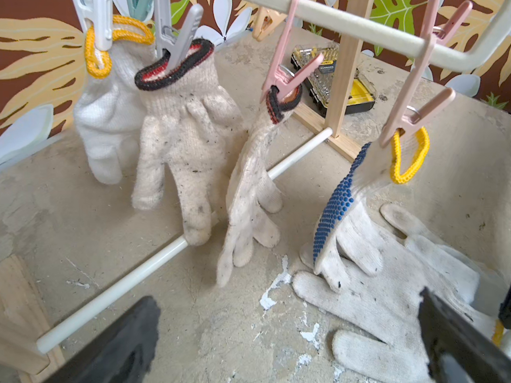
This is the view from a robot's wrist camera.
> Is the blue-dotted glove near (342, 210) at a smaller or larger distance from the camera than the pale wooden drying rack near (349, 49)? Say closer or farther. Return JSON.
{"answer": "closer"}
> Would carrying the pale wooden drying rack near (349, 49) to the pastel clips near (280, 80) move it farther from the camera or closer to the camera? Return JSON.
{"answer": "closer"}
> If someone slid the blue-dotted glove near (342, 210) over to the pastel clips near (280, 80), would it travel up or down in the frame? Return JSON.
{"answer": "up"}
